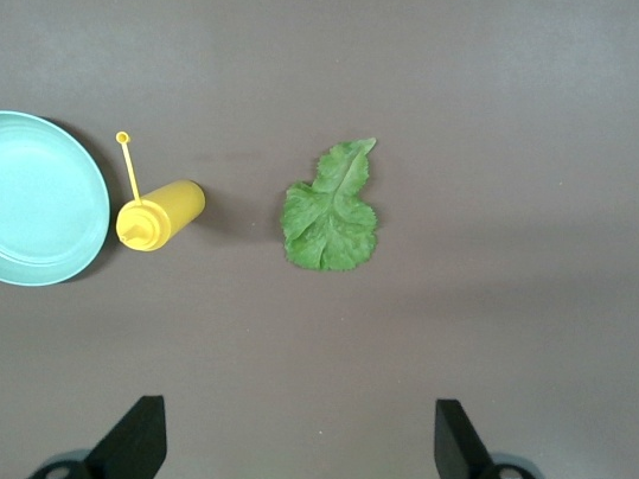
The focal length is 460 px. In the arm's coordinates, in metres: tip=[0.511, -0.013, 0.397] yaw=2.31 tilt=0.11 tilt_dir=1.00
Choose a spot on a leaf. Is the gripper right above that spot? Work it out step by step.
Leaf: pixel (327, 223)
Spot straight below the gripper: (313, 221)
Error right in the image ~ 0.017 m
Error up in the image ~ -0.003 m
Image right, in the arm's axes = (cos(yaw), sin(yaw)) = (cos(2.31), sin(2.31)) = (-0.674, 0.739)
Image up, in the arm's axes = (-sin(yaw), cos(yaw)) = (-0.739, -0.674)
Move = error right * image right + error up * image up = 0.017 * (-0.674, 0.739) + (-0.003) * (-0.739, -0.674) = (-0.009, 0.015) m
New position = tip + move = (0.511, -0.013) + (-0.009, 0.015) = (0.502, 0.002) m
Length of the move = sqrt((-0.009)**2 + 0.015**2) = 0.017 m
Lined up (within 0.02 m)? 0.017 < 0.02, so yes
